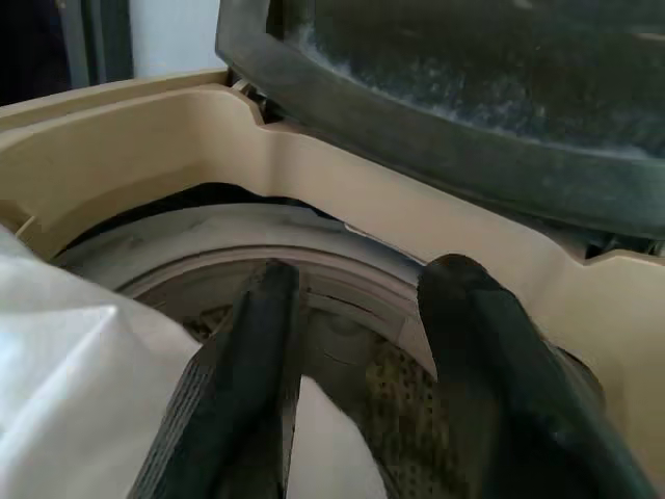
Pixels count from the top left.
Of the point at [531, 33] and the point at [216, 160], which sits deeper in the scene?
The point at [216, 160]
How far does the camera sit from the point at [617, 151], in cm? A rough figure will do.
28 cm
Compute the depth of the point at [507, 126] in camera coordinates. (Unit: cm) A rough figure will do.
30 cm
Distance of the point at [458, 38] from camera < 70 cm?
Yes
Estimate the distance between the camera and the point at [52, 206]. (Unit: cm) A rough figure will do.
29 cm
please estimate depth for the point at [540, 67]
(Unit: cm) A rough figure will do.
29 cm
